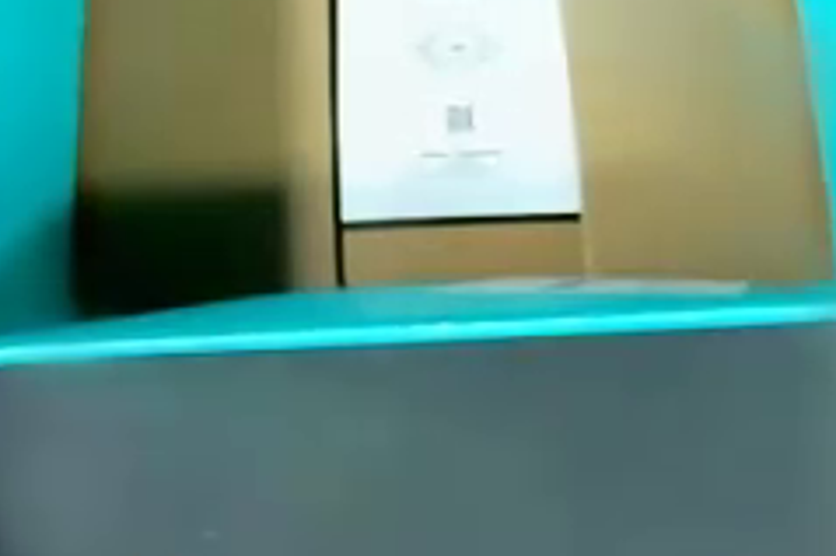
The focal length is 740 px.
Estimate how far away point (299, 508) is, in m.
0.35
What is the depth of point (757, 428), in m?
0.35
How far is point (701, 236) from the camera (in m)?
0.35
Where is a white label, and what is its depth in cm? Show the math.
Position in the image: (459, 127)
Edges: (338, 71), (565, 62)
Span in the image = √((565 − 338)² + (71 − 62)²) = 227 px
Physical span ≈ 11.2 cm
Distance = focal length × physical span ÷ span in the image = 740 × 11.2 ÷ 227 = 36.5 cm
